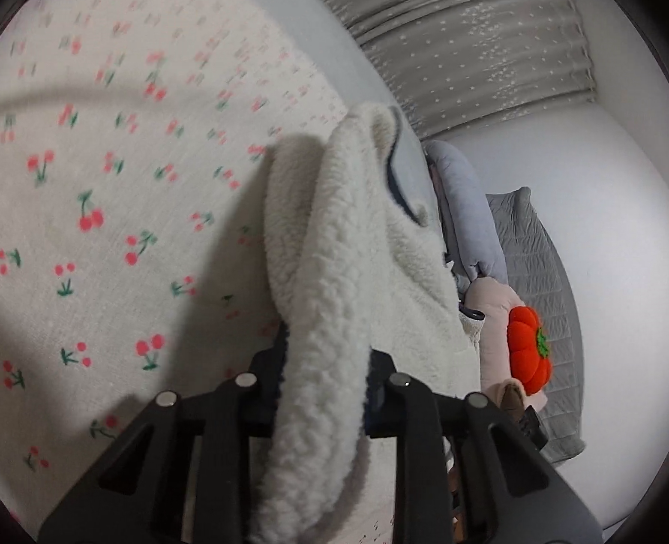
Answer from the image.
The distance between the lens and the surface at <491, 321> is 815 millimeters.
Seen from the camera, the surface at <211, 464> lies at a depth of 47 millimeters.
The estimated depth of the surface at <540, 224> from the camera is 1425 millimeters.
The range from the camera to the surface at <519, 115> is 1576 millimeters.
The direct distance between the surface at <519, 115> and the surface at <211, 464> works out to 2662 millimeters.
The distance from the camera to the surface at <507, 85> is 1405 millimeters.
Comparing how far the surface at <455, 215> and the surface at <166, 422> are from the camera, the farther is the surface at <455, 215>.
